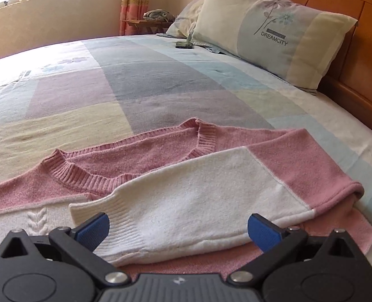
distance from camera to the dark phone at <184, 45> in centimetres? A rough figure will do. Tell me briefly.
Approximately 92 cm.
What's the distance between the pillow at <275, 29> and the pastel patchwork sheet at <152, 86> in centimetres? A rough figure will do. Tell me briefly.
Around 51 cm.
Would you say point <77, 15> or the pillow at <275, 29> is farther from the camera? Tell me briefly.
Point <77, 15> is the farther one.
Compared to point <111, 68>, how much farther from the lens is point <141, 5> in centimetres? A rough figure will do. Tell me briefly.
The gap is 123 cm.
